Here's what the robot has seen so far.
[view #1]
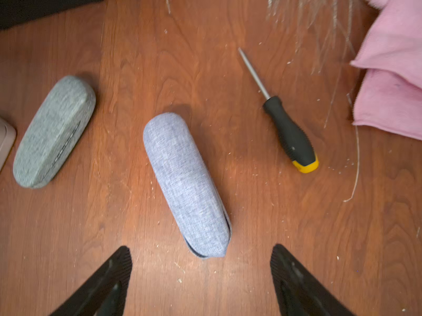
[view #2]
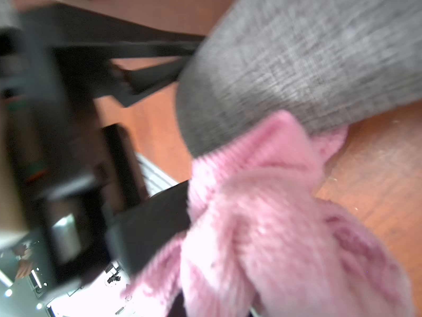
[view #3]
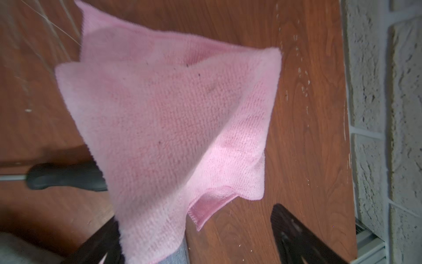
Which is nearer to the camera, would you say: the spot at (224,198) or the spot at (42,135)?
spot at (42,135)

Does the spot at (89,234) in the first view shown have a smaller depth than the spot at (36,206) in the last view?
No.

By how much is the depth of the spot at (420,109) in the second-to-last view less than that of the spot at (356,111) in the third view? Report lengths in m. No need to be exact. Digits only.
0.17

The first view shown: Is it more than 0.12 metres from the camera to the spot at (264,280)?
Yes.

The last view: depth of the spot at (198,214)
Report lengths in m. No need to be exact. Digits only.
0.18

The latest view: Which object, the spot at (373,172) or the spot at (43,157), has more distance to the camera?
spot at (373,172)

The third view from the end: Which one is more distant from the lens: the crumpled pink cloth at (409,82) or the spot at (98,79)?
spot at (98,79)

